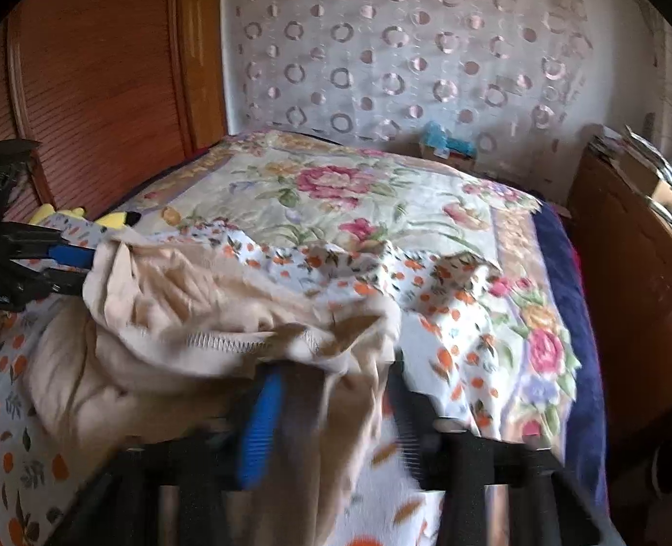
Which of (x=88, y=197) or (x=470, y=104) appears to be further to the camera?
(x=470, y=104)

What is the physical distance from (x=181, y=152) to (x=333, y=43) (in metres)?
1.142

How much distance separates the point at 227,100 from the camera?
1.857 metres

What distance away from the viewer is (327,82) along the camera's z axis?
5.415ft

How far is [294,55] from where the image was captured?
1.571 meters

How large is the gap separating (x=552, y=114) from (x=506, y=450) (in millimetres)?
1993

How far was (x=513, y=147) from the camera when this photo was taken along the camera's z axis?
4.957ft

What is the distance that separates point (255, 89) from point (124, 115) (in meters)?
1.289

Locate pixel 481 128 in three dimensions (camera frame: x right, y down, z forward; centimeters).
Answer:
(87.7, -89.0, 152.4)

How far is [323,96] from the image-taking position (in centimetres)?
172.8

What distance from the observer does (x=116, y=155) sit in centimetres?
80.2

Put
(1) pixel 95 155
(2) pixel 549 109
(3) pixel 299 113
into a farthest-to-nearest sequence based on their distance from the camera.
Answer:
1. (3) pixel 299 113
2. (2) pixel 549 109
3. (1) pixel 95 155

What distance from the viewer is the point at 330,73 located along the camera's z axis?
1.604 m

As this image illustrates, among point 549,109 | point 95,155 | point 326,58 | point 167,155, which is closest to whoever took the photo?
point 95,155

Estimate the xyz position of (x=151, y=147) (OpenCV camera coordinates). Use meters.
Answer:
(-0.716, -0.506, 0.951)

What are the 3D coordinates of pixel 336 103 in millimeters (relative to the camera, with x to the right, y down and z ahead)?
(4, -1101, 1739)

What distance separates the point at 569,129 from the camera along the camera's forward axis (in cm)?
126.1

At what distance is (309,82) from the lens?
66.07 inches

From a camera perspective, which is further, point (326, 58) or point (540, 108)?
point (326, 58)

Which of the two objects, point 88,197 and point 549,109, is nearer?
point 88,197

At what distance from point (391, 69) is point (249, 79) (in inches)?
38.65

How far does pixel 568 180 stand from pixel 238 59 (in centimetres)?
235.0

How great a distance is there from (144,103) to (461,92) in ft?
5.283
